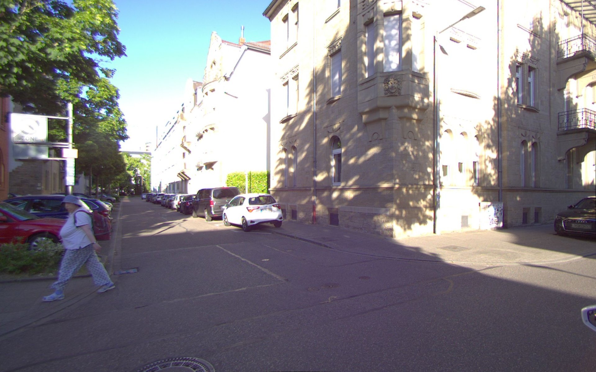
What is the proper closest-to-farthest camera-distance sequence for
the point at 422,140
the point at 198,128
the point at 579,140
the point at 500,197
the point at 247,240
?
the point at 247,240, the point at 422,140, the point at 500,197, the point at 579,140, the point at 198,128

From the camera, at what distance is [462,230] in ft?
38.0

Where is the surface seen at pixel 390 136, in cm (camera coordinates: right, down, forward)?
(304, -166, 1026)

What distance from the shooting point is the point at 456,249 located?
8.21 meters

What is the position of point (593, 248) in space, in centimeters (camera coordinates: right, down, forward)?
(840, 166, 874)

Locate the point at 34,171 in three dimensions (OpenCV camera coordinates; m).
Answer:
(-26.90, -1.62, 30.99)

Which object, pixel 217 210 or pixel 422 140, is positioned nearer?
pixel 422 140

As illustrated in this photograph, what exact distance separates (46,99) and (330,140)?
1500 centimetres

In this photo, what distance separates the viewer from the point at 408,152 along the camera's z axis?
10.7 meters

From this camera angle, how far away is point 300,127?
15.0 metres

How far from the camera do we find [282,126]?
54.6 ft

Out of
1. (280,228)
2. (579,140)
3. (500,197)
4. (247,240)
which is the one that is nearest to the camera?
(247,240)

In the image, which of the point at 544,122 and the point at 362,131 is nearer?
the point at 362,131

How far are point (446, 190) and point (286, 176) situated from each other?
25.6ft

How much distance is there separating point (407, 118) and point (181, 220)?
12601 mm

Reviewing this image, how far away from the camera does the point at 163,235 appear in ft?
37.5

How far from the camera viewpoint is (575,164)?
1715cm

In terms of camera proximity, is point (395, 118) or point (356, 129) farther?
point (356, 129)

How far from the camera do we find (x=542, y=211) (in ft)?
49.1

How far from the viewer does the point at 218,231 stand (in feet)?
40.0

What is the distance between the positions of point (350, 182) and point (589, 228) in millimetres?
8167

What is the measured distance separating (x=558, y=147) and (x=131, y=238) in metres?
20.1

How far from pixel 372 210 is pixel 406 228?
4.27 ft
